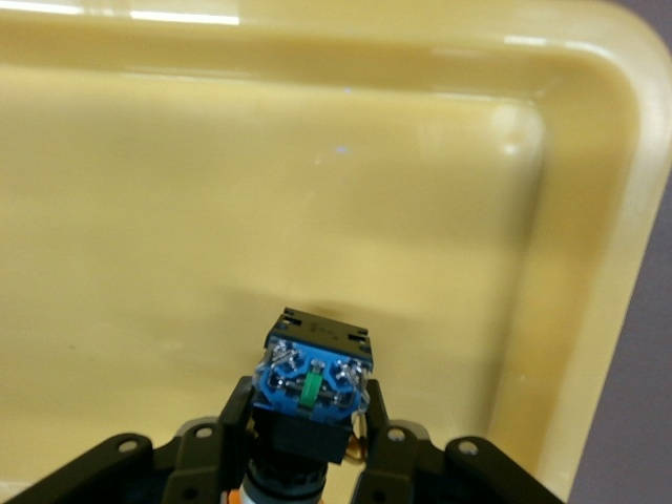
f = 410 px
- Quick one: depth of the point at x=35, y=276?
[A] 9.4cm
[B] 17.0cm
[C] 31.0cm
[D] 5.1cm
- [B] 17.0cm
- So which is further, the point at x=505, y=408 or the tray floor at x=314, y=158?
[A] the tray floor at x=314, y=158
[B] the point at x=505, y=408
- [B] the point at x=505, y=408
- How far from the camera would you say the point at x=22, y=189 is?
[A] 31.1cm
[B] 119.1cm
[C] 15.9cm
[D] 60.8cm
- [C] 15.9cm
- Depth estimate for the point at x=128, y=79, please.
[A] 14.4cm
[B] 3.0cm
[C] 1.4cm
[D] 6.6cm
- [A] 14.4cm
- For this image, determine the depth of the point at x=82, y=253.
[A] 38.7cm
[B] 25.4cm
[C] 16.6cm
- [C] 16.6cm
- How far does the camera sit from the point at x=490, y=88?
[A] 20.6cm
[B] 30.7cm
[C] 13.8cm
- [C] 13.8cm
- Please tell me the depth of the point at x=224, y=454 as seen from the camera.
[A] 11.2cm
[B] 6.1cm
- [A] 11.2cm
